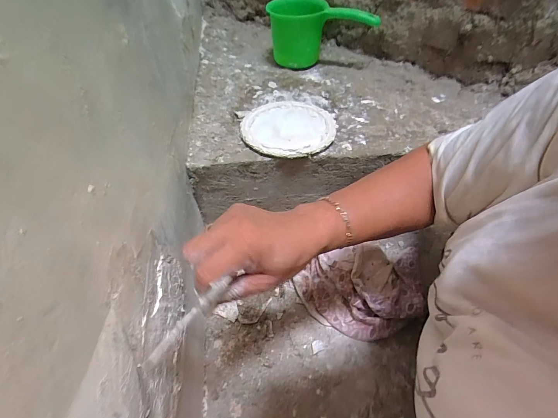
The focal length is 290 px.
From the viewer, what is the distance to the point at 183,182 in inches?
17.88

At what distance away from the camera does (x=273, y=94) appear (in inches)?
25.32

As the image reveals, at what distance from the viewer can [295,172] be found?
0.526 metres

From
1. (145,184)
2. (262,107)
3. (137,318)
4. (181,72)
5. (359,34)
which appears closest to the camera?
(137,318)

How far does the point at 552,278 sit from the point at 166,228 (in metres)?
0.358

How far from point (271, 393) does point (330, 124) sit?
1.598 feet

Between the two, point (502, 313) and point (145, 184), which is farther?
point (145, 184)

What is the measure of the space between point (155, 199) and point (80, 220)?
0.133 metres

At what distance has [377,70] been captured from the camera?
0.673 m

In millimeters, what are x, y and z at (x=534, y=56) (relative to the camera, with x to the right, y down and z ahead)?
(458, -273, 517)

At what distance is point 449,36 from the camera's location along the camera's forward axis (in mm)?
578

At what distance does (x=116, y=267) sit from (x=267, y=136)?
1.175 ft

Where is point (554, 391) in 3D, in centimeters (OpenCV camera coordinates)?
(14.7, 9.8, 15.5)

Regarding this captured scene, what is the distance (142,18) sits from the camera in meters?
0.333

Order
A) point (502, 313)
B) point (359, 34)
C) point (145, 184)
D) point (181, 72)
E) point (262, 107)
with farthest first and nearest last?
point (359, 34) > point (262, 107) > point (181, 72) > point (145, 184) > point (502, 313)

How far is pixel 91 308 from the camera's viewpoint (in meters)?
0.202

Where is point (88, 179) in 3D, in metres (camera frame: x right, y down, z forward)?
(-0.139, -0.022, 0.211)

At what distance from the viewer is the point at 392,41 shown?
643 millimetres

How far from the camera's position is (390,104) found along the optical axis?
60.8 cm

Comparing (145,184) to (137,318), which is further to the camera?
(145,184)

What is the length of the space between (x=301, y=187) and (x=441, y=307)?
0.346 metres

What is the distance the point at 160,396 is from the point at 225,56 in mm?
744

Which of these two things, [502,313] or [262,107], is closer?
[502,313]
